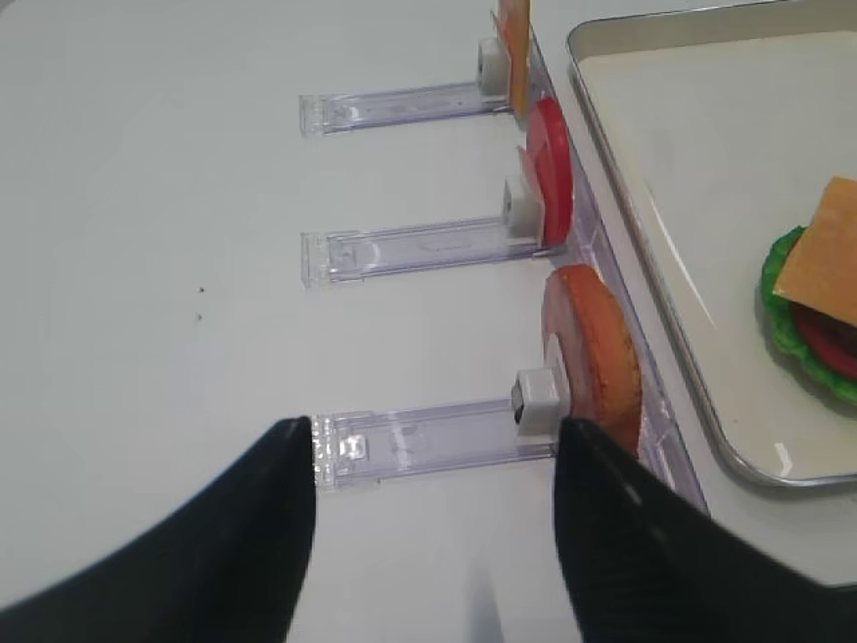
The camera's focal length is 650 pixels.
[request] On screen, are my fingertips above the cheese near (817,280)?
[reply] No.
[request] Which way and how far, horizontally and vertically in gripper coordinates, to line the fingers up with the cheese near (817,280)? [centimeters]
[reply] 19.2 cm right; 4.4 cm down.
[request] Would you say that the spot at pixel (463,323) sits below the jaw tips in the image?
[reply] No.
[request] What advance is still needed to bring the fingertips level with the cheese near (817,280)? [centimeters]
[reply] Approximately 20.1 cm.
